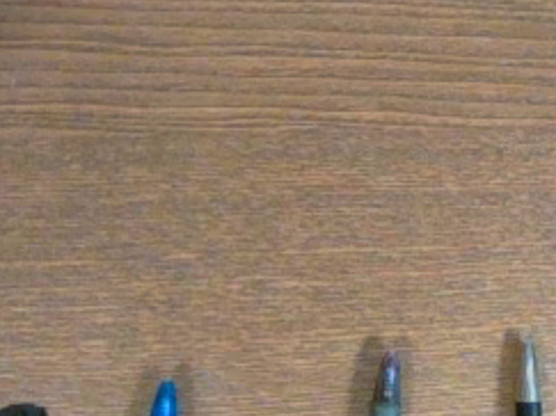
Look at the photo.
Can you tell if the spot at pixel (156, 398) is more than 16 inches away from the camera?
No
Could you estimate how far the spot at pixel (538, 108) is from the camera? Tell me briefly.
Roughly 10.5 inches.
If you stretched a string from the spot at pixel (424, 225) straight to the spot at pixel (312, 275), how long would it be? Tell me briefly.
It's about 1.7 inches.
I'd like the distance from the camera to the spot at pixel (88, 371). Tell me briefly.
The depth is 10.4 inches.
Estimate the camera's range to the spot at pixel (250, 371). Tell me briefly.
It's roughly 10.2 inches from the lens.
Tell me how far into the scene the spot at pixel (312, 275) sits, measured from the camera. Tell me briefly.
The depth is 10.4 inches.
